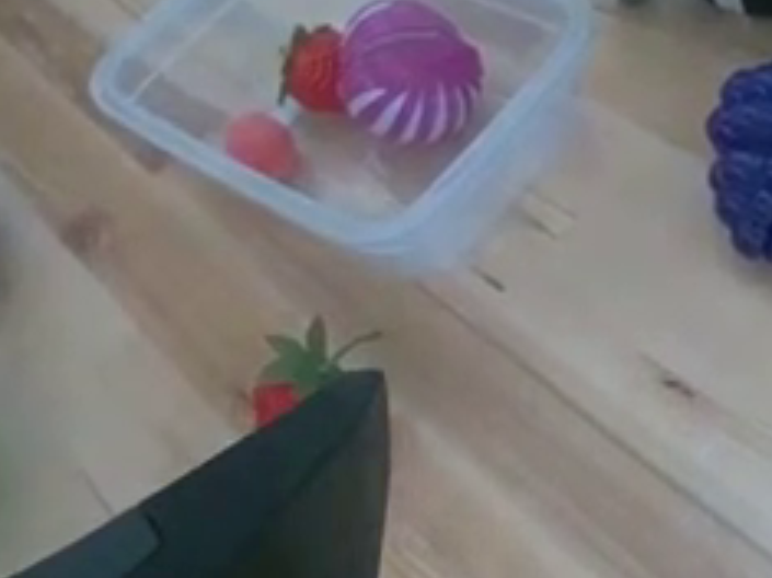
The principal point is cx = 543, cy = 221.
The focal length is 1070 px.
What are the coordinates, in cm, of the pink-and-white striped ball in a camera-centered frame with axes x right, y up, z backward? (-5.0, 5.8, -37.5)
